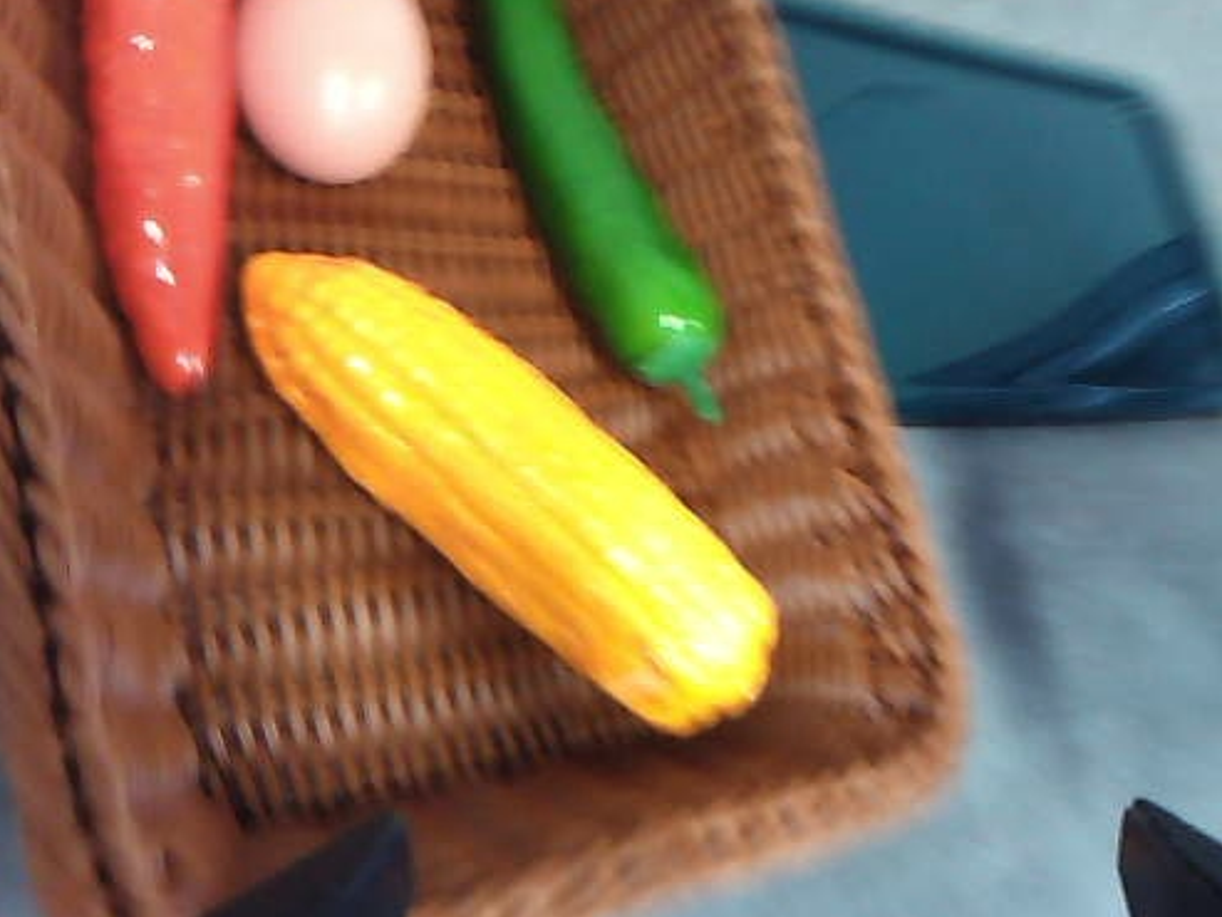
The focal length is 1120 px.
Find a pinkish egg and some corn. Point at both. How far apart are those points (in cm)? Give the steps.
Pinkish egg: at (335, 50), depth: about 25.4 cm
Corn: at (462, 439), depth: about 23.8 cm
Offset across the image: about 9.5 cm
Depth offset = 25.4 - 23.8 = 1.6 cm
Distance = sqrt(offset across the image^2 + depth offset^2) = sqrt(9.5^2 + 1.6^2) = 9.6 cm
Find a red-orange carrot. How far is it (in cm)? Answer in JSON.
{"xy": [159, 26], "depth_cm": 23.4}
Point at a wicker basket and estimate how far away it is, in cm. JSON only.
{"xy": [236, 658], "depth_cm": 24.1}
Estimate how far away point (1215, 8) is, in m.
0.625
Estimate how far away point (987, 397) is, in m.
0.416
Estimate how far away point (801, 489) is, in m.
0.299
